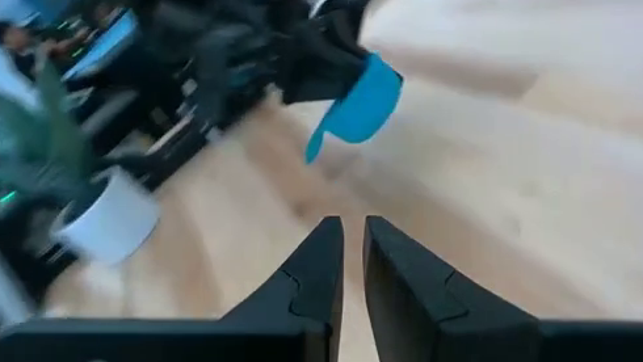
Looking at this photo, what's the depth of point x=576, y=196?
A. 23.8 cm
B. 33.7 cm
C. 47.9 cm
D. 67.9 cm
A
Looking at this photo, what's the depth of point x=74, y=167?
A. 27.8 cm
B. 133.7 cm
C. 47.0 cm
D. 79.2 cm
C
Looking at this photo, what's the depth of point x=501, y=266?
A. 23.5 cm
B. 87.0 cm
C. 45.3 cm
D. 167.4 cm
A
Looking at this photo, what's the depth of point x=566, y=286?
A. 39.5 cm
B. 21.0 cm
B
Looking at this photo, what's the depth of point x=137, y=131?
A. 210.4 cm
B. 140.2 cm
C. 93.4 cm
D. 315.9 cm
C
Looking at this photo, what's the depth of point x=553, y=26?
A. 35.0 cm
B. 69.7 cm
A
How far off is point x=228, y=55 from whoever took this picture?
A. 30.2 cm
B. 14.9 cm
A
Point x=228, y=55 to point x=501, y=266, how far?
A. 5.4 cm
B. 22.4 cm
C. 45.6 cm
D. 11.0 cm
B
